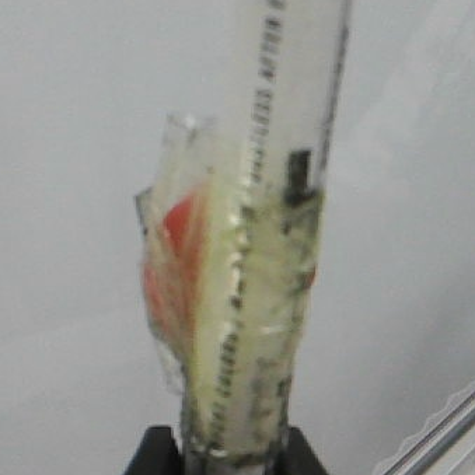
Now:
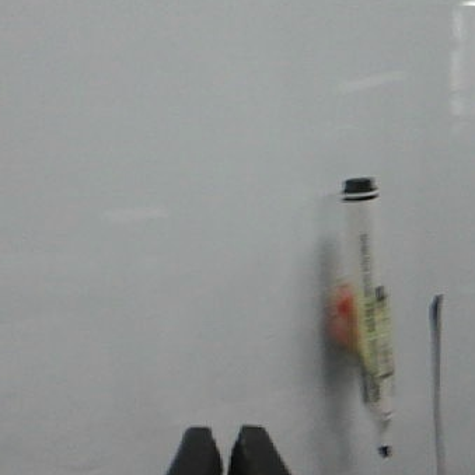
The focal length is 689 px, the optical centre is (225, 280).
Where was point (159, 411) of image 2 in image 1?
out of view
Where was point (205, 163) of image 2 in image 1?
out of view
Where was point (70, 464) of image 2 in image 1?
out of view
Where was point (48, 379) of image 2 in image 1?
out of view
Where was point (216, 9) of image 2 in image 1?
out of view
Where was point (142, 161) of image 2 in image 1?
out of view
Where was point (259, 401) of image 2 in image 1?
out of view
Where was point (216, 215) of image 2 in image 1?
out of view
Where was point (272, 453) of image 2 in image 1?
on the gripper
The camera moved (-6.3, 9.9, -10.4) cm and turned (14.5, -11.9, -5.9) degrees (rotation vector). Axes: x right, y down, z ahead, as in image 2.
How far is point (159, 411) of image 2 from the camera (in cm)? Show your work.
Same point in image 1: out of view, so can't triangulate
Depth ≈ 28.9 cm
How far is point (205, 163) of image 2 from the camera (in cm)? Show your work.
Same point in image 1: out of view, so can't triangulate
Depth ≈ 27.9 cm
